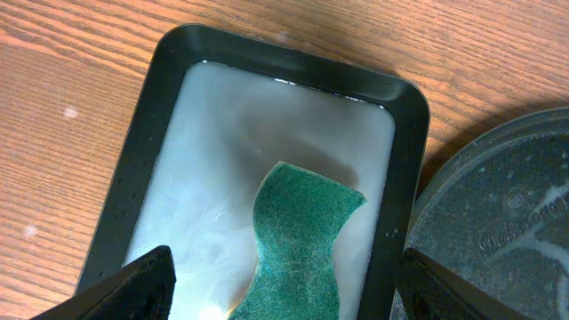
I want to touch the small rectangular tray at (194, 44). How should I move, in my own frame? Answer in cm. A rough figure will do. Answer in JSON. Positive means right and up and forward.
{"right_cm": -7, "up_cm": 6, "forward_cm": 15}
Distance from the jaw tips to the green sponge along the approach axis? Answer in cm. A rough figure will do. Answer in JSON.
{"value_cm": 8}
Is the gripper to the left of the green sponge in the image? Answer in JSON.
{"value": true}
